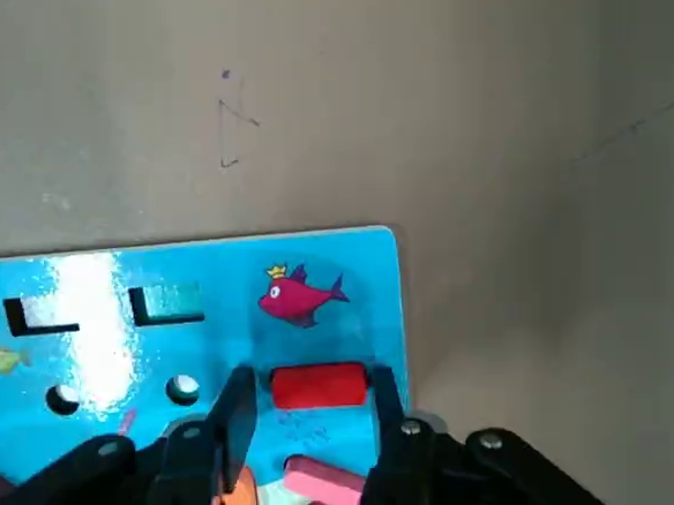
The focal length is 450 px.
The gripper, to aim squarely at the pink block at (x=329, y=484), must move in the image down.
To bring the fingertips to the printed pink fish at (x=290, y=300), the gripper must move 0.009 metres left, 0.030 metres up and 0.003 metres forward.
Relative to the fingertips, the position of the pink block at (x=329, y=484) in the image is lower.
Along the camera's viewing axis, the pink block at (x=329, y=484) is 0.161 metres out.
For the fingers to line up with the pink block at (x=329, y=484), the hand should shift 0.005 metres right.
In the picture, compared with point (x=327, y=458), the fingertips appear higher.
